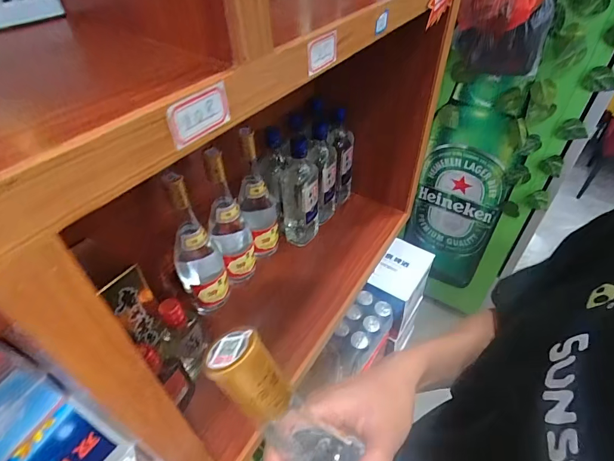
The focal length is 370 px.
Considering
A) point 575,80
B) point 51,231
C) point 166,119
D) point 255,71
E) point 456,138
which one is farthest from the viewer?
point 456,138

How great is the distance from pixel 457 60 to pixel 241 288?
2.809 feet

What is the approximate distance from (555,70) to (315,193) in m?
0.749

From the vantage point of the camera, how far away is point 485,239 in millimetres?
1460

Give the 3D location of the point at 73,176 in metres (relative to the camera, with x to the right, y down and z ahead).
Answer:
(-0.102, -0.024, 0.175)

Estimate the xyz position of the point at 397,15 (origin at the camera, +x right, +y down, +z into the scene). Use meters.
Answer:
(0.094, -0.224, 0.375)

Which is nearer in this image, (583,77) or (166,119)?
(166,119)

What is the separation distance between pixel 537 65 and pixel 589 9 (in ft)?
0.540

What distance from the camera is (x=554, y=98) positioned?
0.958 metres

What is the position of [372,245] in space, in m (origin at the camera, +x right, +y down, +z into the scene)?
(0.145, 0.033, 0.805)

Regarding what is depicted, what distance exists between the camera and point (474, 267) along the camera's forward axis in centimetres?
158.7

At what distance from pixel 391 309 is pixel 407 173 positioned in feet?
1.365

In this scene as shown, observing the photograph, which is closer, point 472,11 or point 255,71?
point 255,71

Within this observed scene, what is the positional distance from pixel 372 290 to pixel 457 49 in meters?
0.734

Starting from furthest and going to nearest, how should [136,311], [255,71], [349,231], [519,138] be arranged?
1. [519,138]
2. [349,231]
3. [136,311]
4. [255,71]

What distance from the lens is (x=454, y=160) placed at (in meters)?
1.297

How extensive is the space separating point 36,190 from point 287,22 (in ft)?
1.438

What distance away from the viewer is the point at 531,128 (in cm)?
103.4

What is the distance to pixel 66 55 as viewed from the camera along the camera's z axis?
30.7 cm

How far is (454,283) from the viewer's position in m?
1.695

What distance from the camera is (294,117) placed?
0.727m

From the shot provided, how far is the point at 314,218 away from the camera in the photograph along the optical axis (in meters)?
0.787

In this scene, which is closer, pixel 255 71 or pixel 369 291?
pixel 255 71
